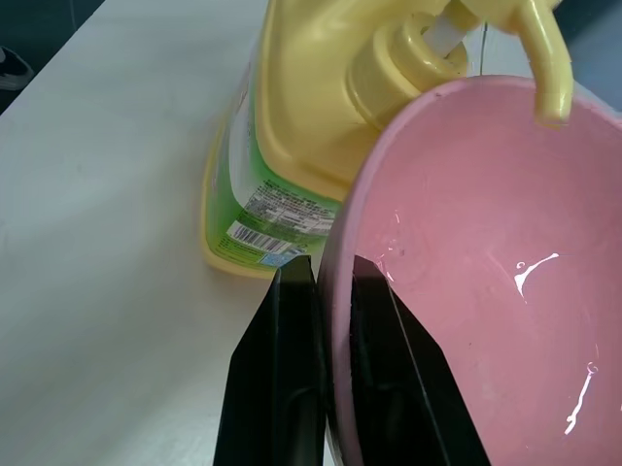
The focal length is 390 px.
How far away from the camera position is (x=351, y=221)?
7.2 cm

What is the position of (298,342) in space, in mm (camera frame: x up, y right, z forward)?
(-17, -1, 61)

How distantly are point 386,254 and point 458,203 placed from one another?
0.109 ft

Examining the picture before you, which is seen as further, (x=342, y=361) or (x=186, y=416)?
(x=186, y=416)

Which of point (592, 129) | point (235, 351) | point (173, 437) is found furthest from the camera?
point (173, 437)

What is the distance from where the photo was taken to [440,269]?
0.137 metres

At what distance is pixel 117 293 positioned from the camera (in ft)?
0.686

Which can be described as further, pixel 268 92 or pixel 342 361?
pixel 268 92

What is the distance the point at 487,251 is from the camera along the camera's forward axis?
14.2 cm

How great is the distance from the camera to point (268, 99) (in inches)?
4.81

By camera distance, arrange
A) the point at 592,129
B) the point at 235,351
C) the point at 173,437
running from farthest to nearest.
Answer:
the point at 173,437 > the point at 592,129 > the point at 235,351

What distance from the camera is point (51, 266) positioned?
0.665ft

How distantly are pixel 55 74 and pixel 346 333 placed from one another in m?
0.276

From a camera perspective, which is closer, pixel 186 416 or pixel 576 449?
pixel 576 449

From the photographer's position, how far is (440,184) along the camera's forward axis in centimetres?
12.4

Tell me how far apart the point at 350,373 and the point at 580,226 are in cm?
12.3

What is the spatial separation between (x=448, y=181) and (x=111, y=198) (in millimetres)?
195

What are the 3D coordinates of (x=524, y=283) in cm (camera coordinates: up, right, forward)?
(-2.0, 8.4, 14.5)

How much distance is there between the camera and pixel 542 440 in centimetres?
13.4

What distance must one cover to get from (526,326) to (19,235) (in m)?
0.246

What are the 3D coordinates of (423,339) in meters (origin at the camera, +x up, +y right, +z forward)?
(-0.018, 0.020, 0.065)

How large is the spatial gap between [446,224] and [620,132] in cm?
5.7

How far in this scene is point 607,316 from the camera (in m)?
0.143
